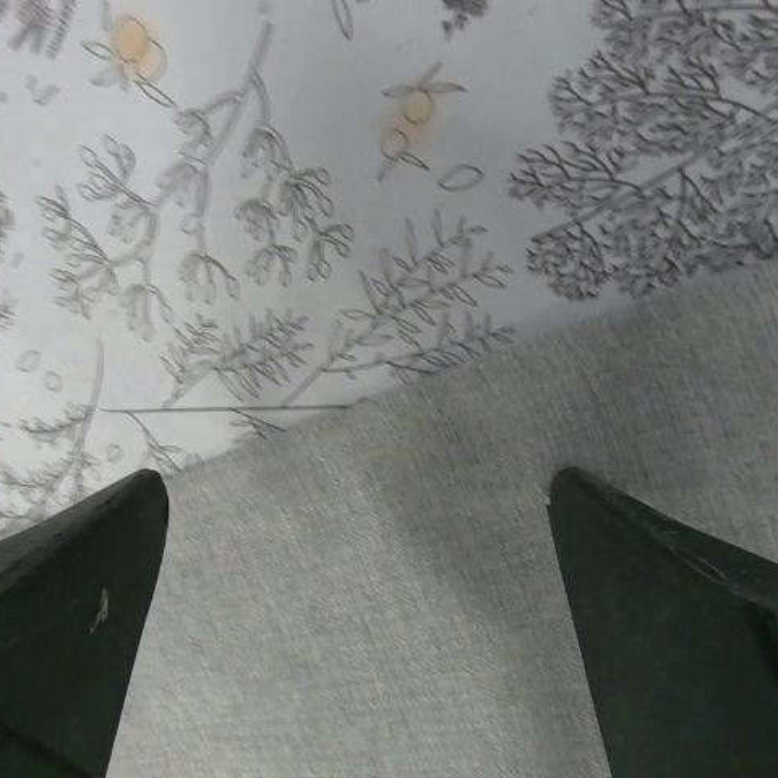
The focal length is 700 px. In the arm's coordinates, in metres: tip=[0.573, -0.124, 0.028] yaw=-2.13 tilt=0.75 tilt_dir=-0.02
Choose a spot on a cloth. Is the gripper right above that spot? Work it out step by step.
Cloth: at (114, 227)
Spot straight below the gripper: (391, 458)
Offset right in the image ≈ -0.084 m
Offset up in the image ≈ 0.053 m
Image right, in the arm's axes = (cos(yaw), sin(yaw)) = (cos(-2.13), sin(-2.13)) = (-0.531, -0.848)
Image up, in the arm's axes = (-sin(yaw), cos(yaw)) = (0.848, -0.531)
Move = offset right · image right + offset up · image up = -0.084 · (-0.531, -0.848) + 0.053 · (0.848, -0.531) = (0.090, 0.043) m
New position = tip + move = (0.573, -0.124) + (0.090, 0.043) = (0.663, -0.081) m
Length of the move = √(0.090² + 0.043²) = 0.100 m
Lined up (within 0.02 m)? 0.100 ≥ 0.02, so no
